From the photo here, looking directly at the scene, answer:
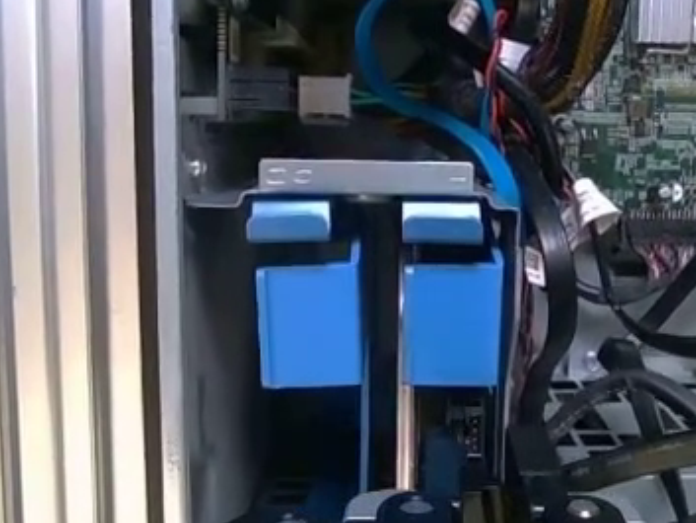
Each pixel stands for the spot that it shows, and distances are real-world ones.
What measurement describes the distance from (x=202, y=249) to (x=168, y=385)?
3.0 cm

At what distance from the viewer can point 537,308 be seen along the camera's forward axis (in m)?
0.21

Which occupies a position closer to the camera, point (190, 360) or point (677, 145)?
point (190, 360)

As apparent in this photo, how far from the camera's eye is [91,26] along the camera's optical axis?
310 millimetres

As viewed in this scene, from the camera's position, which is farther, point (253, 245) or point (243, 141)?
point (243, 141)

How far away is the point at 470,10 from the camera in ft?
0.69

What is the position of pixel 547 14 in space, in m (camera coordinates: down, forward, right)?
(-0.088, 0.269, 0.071)

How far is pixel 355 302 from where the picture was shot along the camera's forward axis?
0.538 ft

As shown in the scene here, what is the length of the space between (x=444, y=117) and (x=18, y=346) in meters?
0.21

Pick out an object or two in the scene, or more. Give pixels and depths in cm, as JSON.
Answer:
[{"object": "disk", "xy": [452, 306], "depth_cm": 16.1}]

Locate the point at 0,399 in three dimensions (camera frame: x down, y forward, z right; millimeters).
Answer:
(56, 336, -142)

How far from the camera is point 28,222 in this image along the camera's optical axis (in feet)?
1.06

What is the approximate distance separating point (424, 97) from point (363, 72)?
21mm

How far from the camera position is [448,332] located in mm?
162

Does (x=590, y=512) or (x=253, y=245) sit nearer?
(x=590, y=512)

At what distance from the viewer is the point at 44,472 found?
34.1 centimetres

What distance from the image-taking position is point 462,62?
217mm

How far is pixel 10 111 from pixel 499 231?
0.759ft
